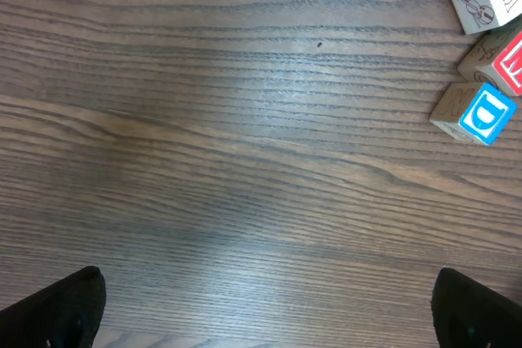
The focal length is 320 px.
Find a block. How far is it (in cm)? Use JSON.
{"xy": [472, 114], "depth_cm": 19.3}
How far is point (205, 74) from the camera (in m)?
0.20
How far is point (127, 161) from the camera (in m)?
0.20
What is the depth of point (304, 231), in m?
0.23
